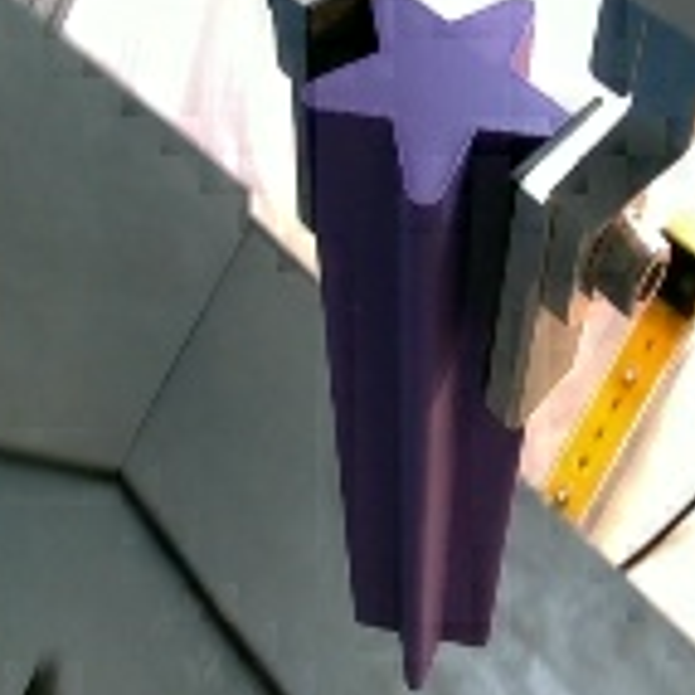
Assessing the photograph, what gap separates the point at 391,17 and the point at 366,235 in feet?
0.097

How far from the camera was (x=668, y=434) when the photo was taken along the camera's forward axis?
22.16 inches

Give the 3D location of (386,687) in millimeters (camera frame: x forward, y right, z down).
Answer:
(409, 22, 141)

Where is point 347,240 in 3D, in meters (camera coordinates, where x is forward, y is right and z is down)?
(0.128, 0.000, -0.013)

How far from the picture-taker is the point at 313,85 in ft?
0.411

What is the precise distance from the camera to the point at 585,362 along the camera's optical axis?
1.916 feet

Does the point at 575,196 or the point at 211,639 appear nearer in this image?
the point at 575,196

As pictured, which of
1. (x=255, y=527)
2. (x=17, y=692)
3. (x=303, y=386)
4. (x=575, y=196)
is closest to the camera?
(x=575, y=196)

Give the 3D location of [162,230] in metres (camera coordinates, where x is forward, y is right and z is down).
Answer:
(0.548, -0.129, -0.061)

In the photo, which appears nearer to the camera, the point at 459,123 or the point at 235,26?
the point at 459,123

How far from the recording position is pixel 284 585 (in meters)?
0.444

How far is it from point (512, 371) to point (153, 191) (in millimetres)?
462

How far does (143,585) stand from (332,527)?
0.384 ft

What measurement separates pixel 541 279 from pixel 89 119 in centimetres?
44.8

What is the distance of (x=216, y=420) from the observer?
51.5 centimetres

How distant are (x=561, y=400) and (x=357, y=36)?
483mm

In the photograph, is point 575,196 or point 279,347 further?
point 279,347

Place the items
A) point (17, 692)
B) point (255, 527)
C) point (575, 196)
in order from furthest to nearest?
point (255, 527) → point (17, 692) → point (575, 196)

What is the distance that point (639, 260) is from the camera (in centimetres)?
10.7

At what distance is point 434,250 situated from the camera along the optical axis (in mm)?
115

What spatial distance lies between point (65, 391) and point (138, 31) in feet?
1.737

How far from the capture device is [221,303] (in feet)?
1.902

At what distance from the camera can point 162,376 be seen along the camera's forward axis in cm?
53.2
